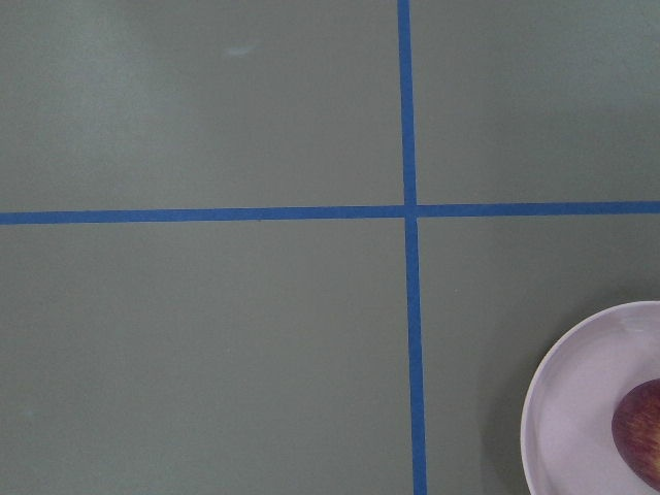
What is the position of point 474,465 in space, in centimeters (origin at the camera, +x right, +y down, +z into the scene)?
(10.9, 16.3, 36.1)

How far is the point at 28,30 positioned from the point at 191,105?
0.542 ft

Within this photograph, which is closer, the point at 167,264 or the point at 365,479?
the point at 365,479

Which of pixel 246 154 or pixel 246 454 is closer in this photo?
pixel 246 454

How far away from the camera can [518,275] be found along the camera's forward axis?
0.38m

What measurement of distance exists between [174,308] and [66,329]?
0.09 meters

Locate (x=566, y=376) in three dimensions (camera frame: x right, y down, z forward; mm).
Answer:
(178, 96, 360)

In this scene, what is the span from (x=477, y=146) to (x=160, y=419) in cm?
33.3

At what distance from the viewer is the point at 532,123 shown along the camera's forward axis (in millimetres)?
392

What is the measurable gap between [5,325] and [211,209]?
191 mm

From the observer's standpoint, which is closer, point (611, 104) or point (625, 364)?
point (625, 364)

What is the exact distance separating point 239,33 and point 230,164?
11.6 centimetres

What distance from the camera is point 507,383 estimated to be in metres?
0.37

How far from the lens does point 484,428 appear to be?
0.36m

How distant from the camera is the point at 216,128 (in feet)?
1.32

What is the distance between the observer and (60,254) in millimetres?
392

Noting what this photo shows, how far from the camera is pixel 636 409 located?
12.64 inches

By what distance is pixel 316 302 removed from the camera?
1.247ft

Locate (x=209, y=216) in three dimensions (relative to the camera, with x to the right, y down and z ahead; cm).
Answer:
(-9.8, -2.7, 39.2)

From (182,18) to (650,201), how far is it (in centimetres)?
41.8

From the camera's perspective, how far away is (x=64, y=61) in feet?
1.36
